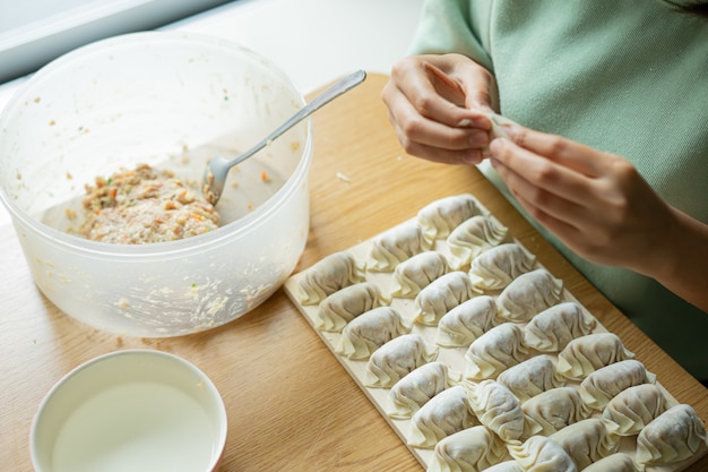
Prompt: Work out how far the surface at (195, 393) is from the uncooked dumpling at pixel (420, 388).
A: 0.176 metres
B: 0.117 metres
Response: A

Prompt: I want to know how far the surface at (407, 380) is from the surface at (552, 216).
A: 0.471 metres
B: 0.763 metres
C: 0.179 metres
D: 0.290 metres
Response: C

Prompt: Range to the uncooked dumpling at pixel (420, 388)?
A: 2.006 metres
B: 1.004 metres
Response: B

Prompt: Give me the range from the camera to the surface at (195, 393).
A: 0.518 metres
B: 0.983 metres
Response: B

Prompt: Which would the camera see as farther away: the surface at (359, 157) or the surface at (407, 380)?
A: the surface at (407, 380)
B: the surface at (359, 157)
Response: B

